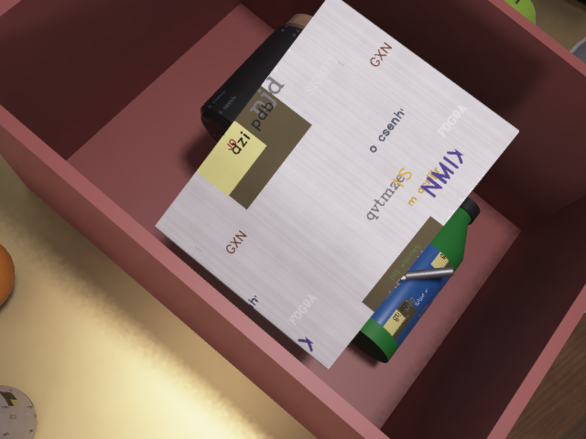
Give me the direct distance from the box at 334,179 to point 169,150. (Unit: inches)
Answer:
It's about 9.7 inches.
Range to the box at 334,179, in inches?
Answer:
I'd say 15.9 inches.
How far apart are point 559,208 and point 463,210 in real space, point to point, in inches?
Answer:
Around 3.4 inches, point to point.
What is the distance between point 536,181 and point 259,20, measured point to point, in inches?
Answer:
They're about 13.0 inches apart.
